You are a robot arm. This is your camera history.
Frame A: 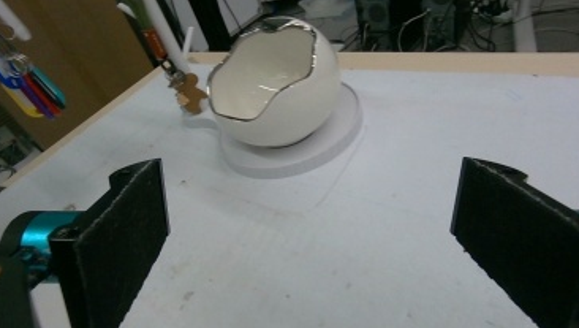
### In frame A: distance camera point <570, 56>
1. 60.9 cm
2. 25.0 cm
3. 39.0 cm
3.

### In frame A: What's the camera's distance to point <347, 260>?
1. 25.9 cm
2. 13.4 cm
1.

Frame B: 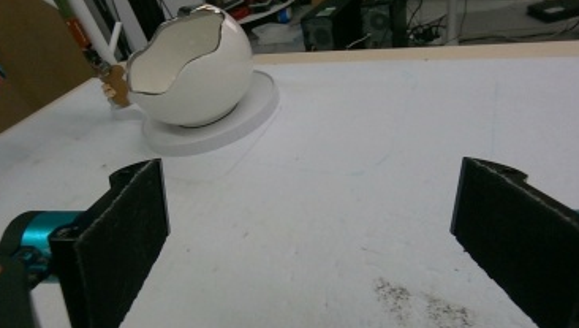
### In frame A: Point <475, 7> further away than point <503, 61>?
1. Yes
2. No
1.

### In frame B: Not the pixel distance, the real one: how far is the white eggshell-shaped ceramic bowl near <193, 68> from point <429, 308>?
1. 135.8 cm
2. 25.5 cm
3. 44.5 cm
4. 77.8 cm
2.

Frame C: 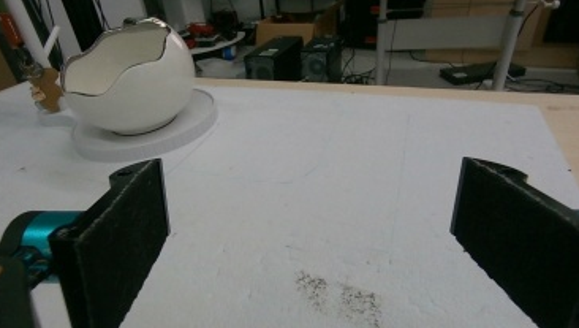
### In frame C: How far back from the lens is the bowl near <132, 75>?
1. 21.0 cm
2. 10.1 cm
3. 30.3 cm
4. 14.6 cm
3.

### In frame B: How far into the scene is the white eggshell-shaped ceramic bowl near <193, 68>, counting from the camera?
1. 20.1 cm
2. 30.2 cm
2.

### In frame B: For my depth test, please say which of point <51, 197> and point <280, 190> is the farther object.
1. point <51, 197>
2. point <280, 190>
1.

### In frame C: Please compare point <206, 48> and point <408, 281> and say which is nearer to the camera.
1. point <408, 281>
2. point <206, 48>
1.

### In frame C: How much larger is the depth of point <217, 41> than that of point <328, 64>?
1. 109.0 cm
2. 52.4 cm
1.

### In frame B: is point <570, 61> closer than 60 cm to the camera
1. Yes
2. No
1.

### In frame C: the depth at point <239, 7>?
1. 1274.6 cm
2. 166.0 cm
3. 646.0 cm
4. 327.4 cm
4.

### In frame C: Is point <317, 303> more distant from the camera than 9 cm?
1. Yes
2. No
1.

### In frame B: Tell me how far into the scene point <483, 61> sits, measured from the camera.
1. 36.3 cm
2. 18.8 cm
1.

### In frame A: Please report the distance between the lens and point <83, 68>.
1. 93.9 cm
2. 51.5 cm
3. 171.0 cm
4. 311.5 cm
3.

